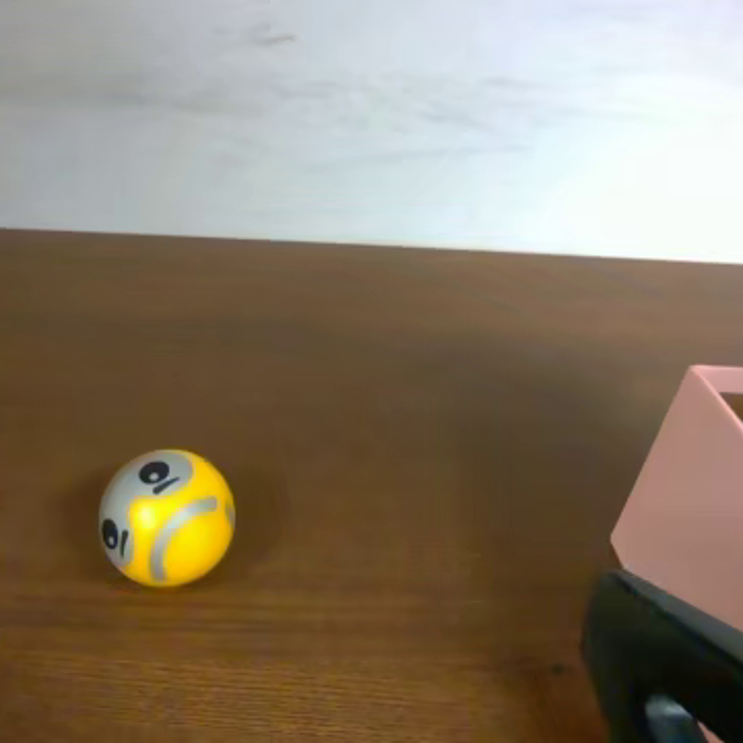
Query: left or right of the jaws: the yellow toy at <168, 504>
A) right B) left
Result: B
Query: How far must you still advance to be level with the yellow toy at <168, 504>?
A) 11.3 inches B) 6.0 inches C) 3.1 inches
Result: B
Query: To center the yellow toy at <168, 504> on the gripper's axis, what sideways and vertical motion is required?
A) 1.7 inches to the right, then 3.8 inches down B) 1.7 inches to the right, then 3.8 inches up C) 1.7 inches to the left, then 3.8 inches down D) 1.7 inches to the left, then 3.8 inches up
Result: C
